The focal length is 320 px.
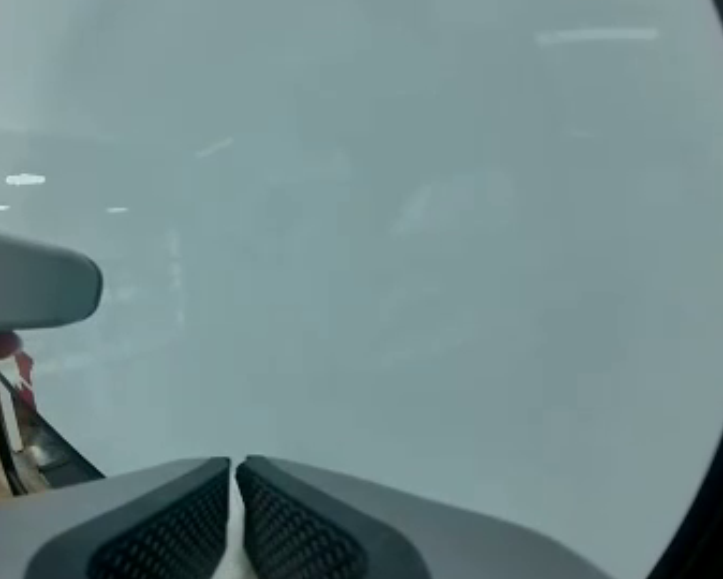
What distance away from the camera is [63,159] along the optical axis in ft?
0.626

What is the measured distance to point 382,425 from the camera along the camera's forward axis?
0.443 feet

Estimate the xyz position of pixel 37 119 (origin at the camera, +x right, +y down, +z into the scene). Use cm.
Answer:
(-32.1, -19.4, 20.4)

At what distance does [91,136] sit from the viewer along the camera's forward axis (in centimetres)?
17.4

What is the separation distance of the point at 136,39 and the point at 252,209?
6.30 inches

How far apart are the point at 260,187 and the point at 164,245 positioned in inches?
2.92

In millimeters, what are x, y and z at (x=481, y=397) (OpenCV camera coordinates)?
(46, 39, 123)

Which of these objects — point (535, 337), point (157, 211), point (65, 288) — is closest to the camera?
point (65, 288)

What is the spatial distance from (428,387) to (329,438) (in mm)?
52

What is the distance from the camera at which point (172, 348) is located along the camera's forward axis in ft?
0.553

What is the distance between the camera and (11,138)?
9.25 inches

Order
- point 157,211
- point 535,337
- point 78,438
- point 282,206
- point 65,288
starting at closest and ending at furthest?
point 65,288 → point 535,337 → point 282,206 → point 157,211 → point 78,438

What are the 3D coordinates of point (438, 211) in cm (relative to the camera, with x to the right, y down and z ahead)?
(2.8, -2.7, 12.0)

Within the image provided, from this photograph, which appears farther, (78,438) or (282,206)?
(78,438)

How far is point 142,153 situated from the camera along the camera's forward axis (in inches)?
6.22

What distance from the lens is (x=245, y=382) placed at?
0.505ft

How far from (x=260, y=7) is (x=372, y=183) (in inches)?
4.19

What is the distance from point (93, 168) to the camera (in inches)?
6.95

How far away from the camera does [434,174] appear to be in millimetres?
119

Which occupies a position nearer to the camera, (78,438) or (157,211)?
(157,211)

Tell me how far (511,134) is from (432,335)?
75 millimetres

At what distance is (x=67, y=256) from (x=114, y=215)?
14.7 centimetres

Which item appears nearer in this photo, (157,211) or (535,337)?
(535,337)
